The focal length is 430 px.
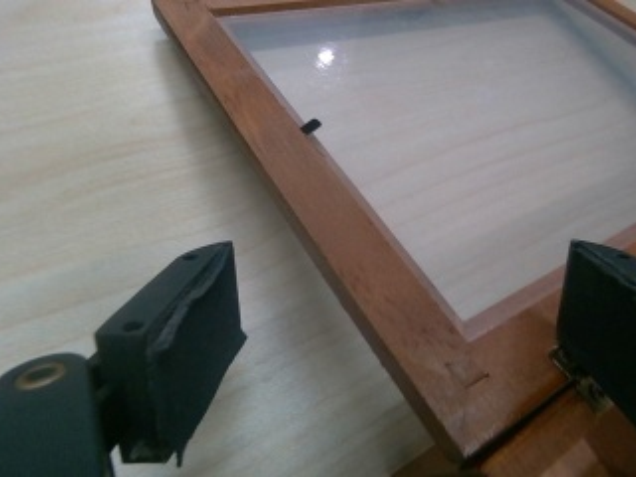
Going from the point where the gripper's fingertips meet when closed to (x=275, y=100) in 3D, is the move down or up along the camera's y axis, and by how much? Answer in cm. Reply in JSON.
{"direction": "up", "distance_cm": 5.3}

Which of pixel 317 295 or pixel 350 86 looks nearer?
pixel 317 295

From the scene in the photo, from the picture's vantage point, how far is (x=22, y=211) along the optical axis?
5.52 inches

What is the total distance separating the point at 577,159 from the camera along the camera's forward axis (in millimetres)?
203

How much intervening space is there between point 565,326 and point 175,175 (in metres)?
0.130

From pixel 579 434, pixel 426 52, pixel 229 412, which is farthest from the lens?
pixel 426 52

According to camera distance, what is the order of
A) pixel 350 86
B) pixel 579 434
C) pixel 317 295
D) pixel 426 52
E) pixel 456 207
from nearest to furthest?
pixel 579 434 → pixel 317 295 → pixel 456 207 → pixel 350 86 → pixel 426 52

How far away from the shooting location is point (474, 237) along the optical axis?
168 millimetres

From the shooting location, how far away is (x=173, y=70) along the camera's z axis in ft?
0.594

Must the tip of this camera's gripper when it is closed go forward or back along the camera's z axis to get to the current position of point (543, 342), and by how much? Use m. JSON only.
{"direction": "back", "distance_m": 0.024}

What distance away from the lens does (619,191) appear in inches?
7.76

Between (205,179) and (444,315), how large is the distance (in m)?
0.103

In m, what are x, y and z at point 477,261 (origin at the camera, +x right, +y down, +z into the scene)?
(0.062, 0.009, 0.162)

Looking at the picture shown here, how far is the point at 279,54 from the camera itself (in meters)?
0.198

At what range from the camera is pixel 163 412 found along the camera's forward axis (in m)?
0.068

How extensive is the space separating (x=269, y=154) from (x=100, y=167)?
6.8 centimetres

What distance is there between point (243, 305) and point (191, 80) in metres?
0.099

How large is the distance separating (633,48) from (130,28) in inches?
12.18

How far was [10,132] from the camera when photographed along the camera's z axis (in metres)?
0.153

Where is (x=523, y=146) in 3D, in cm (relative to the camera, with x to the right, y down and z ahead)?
(10.0, -4.5, 20.1)

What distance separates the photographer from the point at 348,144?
17.9 cm

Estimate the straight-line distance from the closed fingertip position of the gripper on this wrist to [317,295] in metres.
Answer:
0.039

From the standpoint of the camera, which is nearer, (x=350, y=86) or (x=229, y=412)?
(x=229, y=412)

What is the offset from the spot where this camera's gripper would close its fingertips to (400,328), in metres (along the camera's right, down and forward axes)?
(-0.004, 0.010, -0.027)

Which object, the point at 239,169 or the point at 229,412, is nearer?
the point at 229,412

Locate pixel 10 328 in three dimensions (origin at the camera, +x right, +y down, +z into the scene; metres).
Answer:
(-0.082, 0.024, 0.123)

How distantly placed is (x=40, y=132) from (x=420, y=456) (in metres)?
0.162
